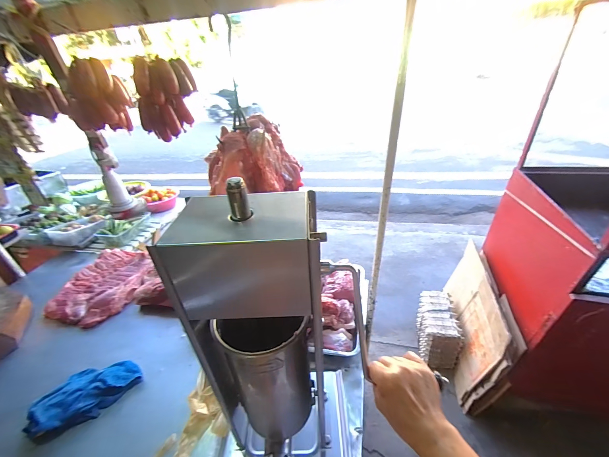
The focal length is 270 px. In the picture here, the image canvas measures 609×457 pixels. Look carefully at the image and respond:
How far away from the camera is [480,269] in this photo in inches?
53.11

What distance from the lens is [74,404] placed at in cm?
70.8

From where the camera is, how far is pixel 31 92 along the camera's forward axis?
2.156 ft

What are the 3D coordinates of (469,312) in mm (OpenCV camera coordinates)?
(829, 422, 1348)

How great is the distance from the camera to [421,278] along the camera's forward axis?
1981 millimetres

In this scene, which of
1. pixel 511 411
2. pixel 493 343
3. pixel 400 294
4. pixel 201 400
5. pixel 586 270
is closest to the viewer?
pixel 201 400

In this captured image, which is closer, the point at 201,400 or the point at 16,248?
the point at 201,400

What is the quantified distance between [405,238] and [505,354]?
1368 millimetres

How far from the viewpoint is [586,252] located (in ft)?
2.600

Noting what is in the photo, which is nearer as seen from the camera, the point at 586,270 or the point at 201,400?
the point at 201,400

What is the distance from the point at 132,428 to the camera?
0.703 metres

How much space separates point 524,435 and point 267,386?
1461 mm

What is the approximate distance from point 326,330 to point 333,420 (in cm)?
24.4

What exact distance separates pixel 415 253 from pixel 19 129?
2.314 metres

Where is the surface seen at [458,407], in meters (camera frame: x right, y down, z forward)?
(0.749, 0.874, 1.309)

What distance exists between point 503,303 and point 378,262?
80.9 cm

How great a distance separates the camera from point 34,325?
973mm

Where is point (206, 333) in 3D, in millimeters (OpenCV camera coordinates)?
(-155, 167, 426)

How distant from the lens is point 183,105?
2.035ft

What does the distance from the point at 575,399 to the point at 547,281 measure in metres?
0.643

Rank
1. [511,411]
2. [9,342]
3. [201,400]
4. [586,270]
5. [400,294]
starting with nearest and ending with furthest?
[201,400]
[586,270]
[9,342]
[511,411]
[400,294]

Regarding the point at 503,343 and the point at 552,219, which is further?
the point at 503,343

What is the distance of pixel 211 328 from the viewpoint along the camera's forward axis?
42.1 centimetres
